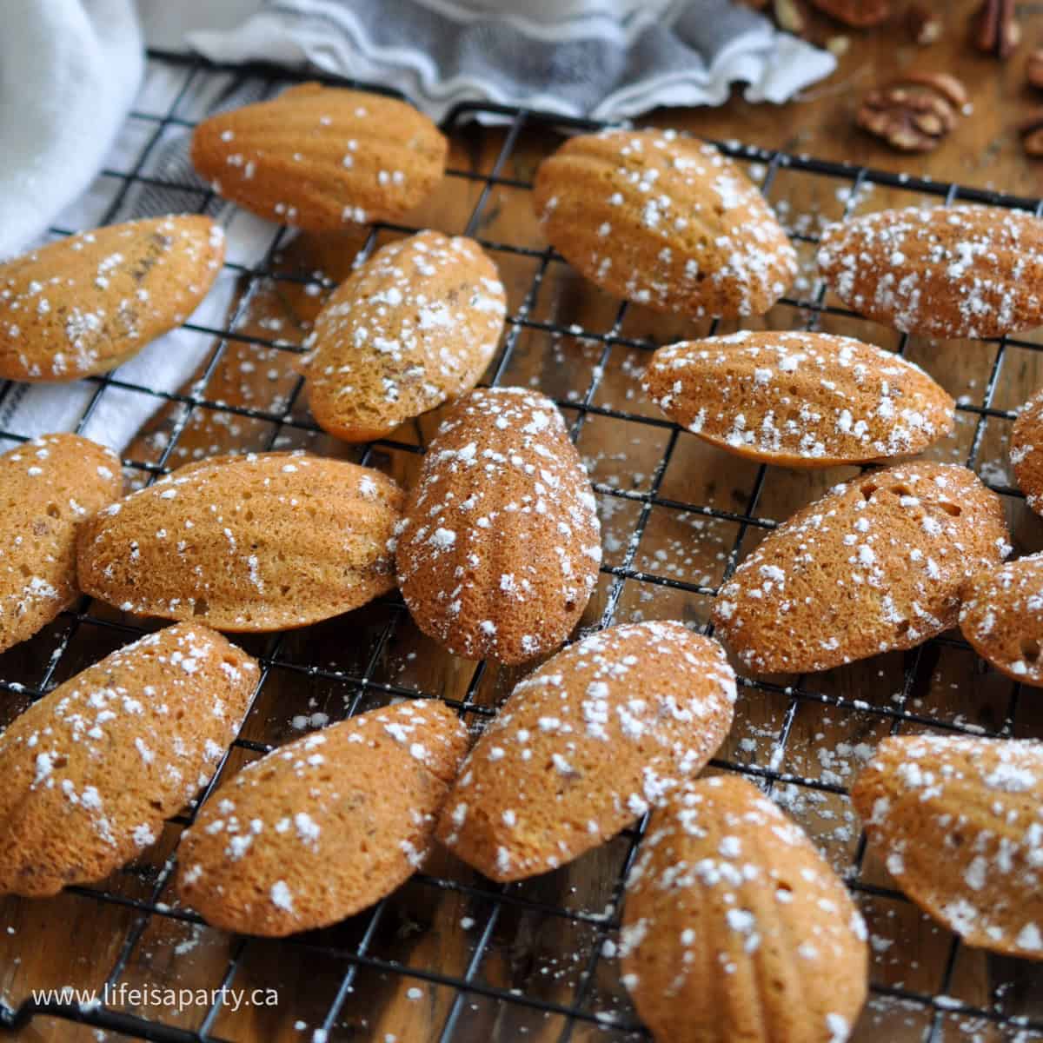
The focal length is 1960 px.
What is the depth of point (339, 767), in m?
0.419
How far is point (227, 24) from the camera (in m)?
0.578
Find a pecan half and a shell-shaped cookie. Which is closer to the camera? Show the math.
Pecan half: at (913, 110), depth: about 55.4 cm
Shell-shaped cookie: at (246, 543), depth: about 45.4 cm
Comparison: 45.4 < 55.4
Closer to the camera: shell-shaped cookie
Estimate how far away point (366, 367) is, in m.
0.479
